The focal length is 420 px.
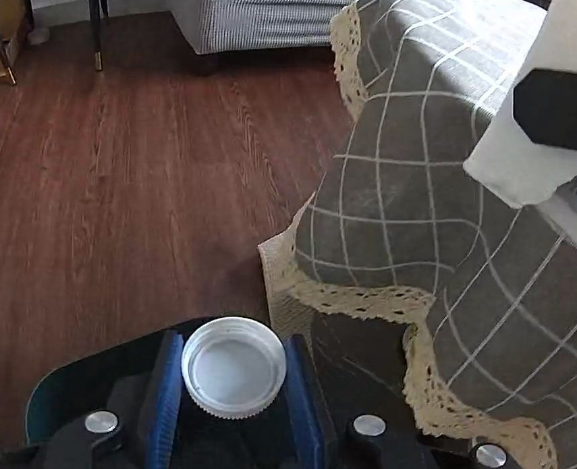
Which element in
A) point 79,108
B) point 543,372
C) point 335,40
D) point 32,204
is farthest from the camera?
point 79,108

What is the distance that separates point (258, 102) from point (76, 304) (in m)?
0.693

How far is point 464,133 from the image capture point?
0.637 ft

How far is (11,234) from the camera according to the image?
699mm

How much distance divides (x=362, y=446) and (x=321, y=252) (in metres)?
0.238

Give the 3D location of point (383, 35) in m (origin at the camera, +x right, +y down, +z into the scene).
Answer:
(0.072, -0.142, 0.270)

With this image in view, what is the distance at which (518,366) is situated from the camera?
0.586ft

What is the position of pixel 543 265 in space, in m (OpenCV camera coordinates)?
(0.116, 0.013, 0.162)

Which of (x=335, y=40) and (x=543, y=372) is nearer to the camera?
(x=543, y=372)

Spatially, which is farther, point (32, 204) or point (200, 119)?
point (200, 119)

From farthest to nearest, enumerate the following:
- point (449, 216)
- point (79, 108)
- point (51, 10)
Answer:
point (51, 10), point (79, 108), point (449, 216)

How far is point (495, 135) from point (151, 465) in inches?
4.99

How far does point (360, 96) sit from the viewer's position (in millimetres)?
331

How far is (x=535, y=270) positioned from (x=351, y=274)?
0.153 metres

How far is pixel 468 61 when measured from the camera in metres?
0.221

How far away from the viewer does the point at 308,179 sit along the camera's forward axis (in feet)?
2.939

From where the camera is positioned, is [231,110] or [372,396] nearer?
[372,396]

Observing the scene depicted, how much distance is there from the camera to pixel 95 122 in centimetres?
94.4

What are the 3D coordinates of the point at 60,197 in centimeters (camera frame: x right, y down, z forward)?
(-47.6, -8.0, 77.5)

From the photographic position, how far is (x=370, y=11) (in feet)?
0.997

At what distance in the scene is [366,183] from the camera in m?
0.256

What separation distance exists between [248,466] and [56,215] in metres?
0.601

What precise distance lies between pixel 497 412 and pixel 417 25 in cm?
24.0
